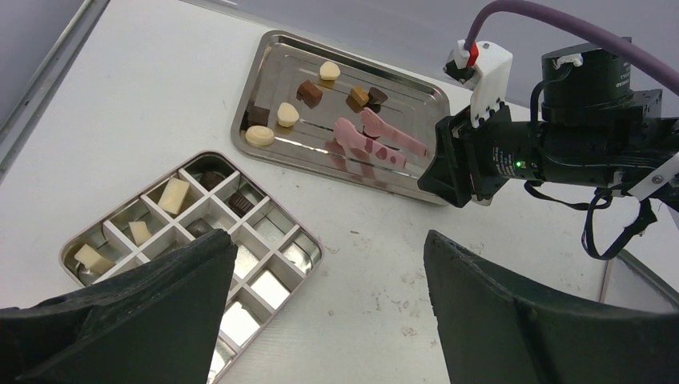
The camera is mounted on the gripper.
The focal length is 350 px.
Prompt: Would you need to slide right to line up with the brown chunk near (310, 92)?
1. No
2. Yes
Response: 1. No

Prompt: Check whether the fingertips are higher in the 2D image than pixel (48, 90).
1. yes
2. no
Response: 2. no

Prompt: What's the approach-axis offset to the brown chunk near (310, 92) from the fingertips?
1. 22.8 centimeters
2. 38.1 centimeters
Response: 2. 38.1 centimeters

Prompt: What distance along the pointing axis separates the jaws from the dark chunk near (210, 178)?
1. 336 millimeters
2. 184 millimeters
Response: 2. 184 millimeters

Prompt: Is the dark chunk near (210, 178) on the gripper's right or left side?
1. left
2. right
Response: 1. left

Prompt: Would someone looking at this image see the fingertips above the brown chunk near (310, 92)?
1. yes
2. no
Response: 2. no

